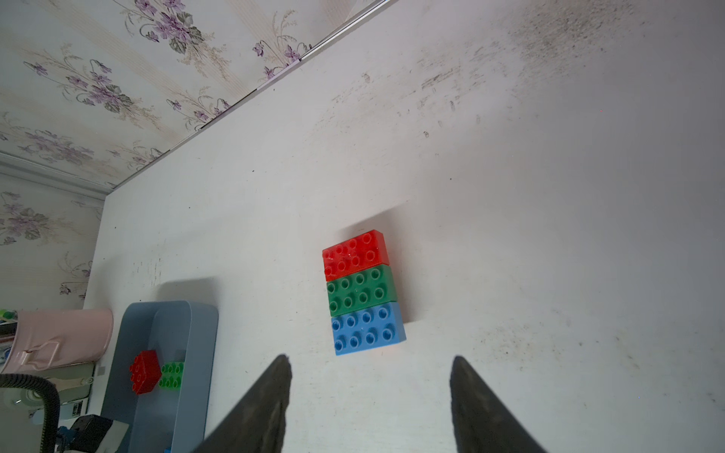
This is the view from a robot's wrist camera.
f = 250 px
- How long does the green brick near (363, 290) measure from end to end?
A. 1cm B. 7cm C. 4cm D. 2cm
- B
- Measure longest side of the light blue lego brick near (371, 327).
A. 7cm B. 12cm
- A
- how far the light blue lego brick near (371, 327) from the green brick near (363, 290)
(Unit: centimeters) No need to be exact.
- 3cm
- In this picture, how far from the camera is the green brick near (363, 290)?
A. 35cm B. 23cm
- B
